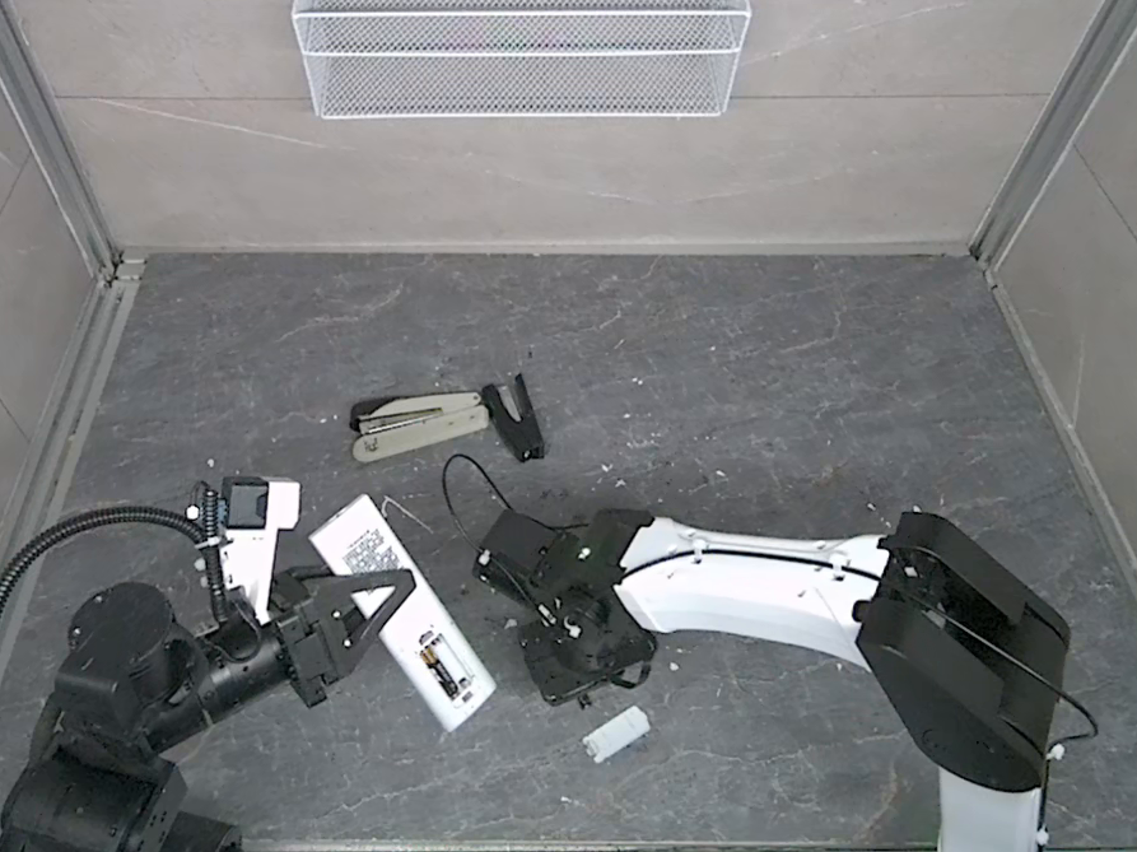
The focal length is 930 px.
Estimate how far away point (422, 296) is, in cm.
119.2
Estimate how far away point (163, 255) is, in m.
1.227
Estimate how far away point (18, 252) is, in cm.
107.0
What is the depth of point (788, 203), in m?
1.211
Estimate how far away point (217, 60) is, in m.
1.038
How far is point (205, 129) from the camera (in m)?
1.115
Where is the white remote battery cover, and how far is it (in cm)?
(620, 731), 84.6 cm
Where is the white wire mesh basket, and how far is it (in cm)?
(373, 45), 89.8 cm
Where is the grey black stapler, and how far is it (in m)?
(387, 424), 1.030 m
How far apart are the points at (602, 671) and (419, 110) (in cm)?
57.2
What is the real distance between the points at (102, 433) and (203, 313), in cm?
19.4
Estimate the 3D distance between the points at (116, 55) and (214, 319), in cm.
32.6
